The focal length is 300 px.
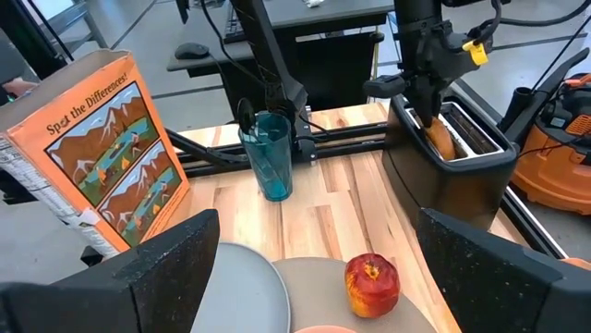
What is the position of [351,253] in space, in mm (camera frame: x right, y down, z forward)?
(98, 143, 498)

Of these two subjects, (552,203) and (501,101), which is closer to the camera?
(552,203)

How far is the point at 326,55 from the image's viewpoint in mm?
1528

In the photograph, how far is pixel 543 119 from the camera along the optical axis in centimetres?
126.4

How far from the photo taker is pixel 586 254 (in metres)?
1.208

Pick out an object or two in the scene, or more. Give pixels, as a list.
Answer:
- teal glass (271,154)

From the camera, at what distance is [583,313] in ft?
0.174

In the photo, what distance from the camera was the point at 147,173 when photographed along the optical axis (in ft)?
1.719

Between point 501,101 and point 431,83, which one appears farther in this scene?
point 501,101

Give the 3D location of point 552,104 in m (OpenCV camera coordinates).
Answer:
(1.096, -0.271, 1.247)

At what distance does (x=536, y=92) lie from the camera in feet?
4.316

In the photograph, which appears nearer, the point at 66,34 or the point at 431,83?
the point at 431,83

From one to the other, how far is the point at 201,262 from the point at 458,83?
2761 millimetres

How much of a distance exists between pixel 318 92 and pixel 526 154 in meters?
1.005

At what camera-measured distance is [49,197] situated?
382 millimetres

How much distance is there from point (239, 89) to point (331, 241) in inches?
28.50

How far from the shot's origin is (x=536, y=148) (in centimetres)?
125.5

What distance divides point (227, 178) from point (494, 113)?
211.0cm
